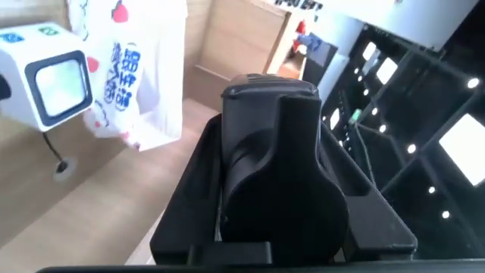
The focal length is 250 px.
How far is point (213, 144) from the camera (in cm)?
10.4
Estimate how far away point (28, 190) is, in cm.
42.4
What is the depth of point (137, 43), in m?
0.361
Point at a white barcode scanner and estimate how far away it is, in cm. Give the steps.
Position in the image: (45, 80)
Opposite edges: (46, 23), (46, 131)
Size in pixels = 131 - 23 = 108 px
True size ≈ 13.6 cm
Distance = focal length × true size / size in pixels = 250 × 13.6 / 108 = 31.5 cm
